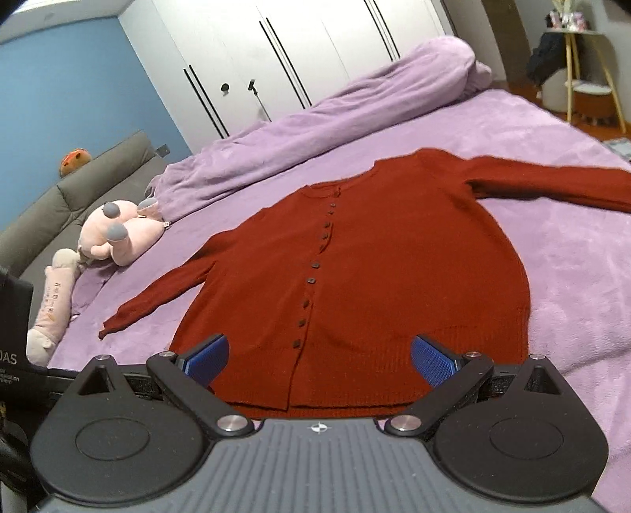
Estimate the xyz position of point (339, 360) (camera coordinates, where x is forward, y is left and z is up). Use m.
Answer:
(0.267, -0.020, -0.087)

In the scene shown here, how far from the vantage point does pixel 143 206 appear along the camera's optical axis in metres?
1.05

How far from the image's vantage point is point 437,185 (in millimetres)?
419

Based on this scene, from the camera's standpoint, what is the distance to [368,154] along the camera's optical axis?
69.2 centimetres

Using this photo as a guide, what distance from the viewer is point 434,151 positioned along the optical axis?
19.26 inches

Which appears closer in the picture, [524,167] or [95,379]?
[95,379]

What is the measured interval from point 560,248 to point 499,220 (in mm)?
97

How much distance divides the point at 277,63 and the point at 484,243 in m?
2.29

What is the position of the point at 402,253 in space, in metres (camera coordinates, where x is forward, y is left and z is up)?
(0.341, -0.100, 0.016)

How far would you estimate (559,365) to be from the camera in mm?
159

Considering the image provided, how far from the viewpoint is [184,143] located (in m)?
2.41

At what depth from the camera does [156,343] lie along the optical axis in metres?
0.45

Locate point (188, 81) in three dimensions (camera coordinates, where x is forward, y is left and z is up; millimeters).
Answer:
(2028, 1137, 1631)

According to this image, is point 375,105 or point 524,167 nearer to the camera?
point 524,167

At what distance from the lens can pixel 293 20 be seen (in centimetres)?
163.0

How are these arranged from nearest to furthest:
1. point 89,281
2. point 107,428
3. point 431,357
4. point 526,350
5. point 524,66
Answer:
point 107,428, point 431,357, point 526,350, point 89,281, point 524,66

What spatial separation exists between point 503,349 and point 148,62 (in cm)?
311.6

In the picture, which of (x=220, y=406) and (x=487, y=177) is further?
(x=487, y=177)

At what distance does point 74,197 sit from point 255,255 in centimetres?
150.0

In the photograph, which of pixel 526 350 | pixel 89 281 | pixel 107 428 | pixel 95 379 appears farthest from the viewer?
pixel 89 281

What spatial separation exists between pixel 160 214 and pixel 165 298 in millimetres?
695

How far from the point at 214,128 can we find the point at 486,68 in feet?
7.39

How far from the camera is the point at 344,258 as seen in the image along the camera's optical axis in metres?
0.39
